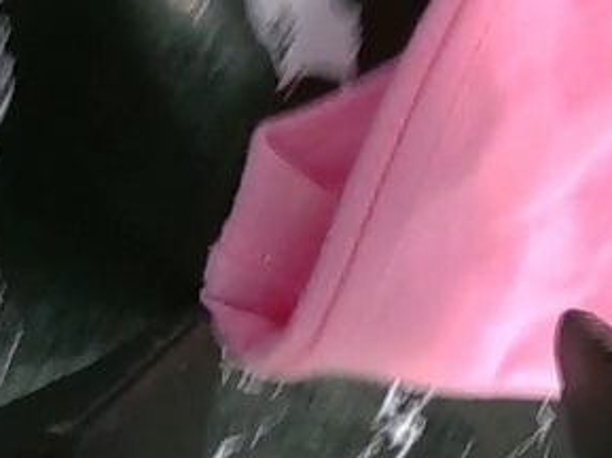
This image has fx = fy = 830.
The range from the camera to the pink hem located at (350, 244) is 14 cm.
The estimated depth of the surface at (547, 124) from the camera is 14 cm.
Of the surface at (301, 397) and the surface at (308, 126), the one in front from the camera's view is the surface at (308, 126).
The estimated depth of the surface at (168, 310) from the camera is 15 cm.
The surface at (390, 374) lies at roughly 16 cm from the camera.
